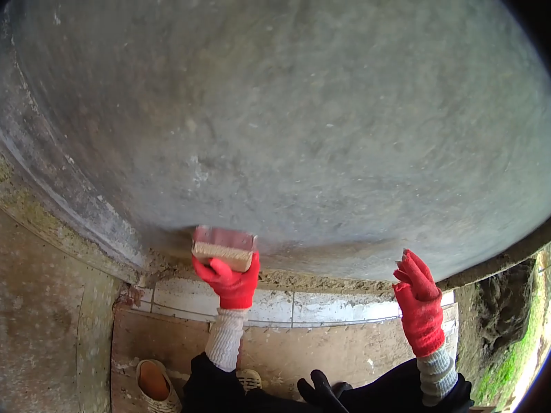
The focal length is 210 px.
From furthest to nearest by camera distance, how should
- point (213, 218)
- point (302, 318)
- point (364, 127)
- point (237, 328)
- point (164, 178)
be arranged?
point (302, 318)
point (237, 328)
point (213, 218)
point (164, 178)
point (364, 127)

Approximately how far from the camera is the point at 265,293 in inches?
21.70

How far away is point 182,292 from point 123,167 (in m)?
0.43

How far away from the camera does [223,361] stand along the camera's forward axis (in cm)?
29.2

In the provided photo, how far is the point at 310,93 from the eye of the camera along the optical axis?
11.8 cm

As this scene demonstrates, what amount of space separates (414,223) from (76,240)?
490mm

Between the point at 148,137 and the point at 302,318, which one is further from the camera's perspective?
the point at 302,318

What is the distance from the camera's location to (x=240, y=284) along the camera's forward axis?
1.173 feet

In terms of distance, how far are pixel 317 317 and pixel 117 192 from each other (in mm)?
574

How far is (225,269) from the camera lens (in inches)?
12.57

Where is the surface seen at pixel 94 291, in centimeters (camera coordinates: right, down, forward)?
(-41.7, 19.9, 32.8)

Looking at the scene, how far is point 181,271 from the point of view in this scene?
51.5 cm

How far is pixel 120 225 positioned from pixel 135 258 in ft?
0.37

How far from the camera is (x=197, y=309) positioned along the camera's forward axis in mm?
491

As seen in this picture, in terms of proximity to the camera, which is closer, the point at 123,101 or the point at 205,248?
the point at 123,101

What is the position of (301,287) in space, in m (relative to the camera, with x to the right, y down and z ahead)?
(0.077, 0.224, 0.557)

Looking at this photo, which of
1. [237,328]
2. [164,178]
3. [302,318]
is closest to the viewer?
[164,178]

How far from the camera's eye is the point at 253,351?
0.46m

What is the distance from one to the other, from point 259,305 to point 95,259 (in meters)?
0.42

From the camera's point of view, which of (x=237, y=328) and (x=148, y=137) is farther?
(x=237, y=328)

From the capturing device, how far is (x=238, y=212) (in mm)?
255

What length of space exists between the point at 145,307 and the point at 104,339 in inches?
6.49

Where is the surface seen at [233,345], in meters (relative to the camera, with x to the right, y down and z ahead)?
(-0.072, 0.262, 0.329)
